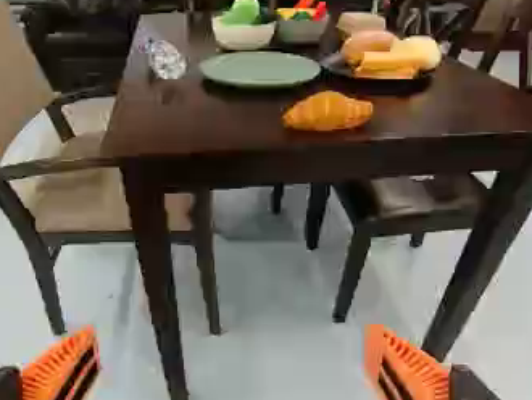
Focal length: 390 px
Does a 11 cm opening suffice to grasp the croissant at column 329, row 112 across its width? Yes
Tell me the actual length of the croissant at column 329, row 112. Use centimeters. 13.3
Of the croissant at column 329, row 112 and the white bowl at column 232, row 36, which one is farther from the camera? white bowl
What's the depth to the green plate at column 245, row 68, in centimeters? 83.4
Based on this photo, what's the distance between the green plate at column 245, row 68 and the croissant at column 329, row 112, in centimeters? 33.8
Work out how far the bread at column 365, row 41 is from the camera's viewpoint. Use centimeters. 86.0
